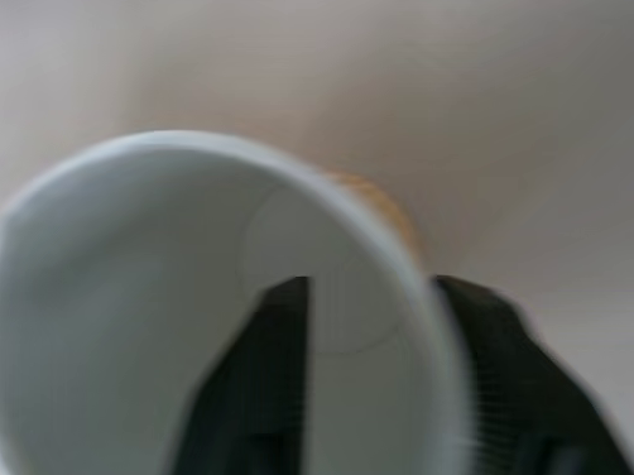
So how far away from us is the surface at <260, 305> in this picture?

3.1 inches

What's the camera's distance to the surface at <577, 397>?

2.6 inches

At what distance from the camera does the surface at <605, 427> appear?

2.6 inches

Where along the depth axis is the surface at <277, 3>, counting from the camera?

6.0 inches

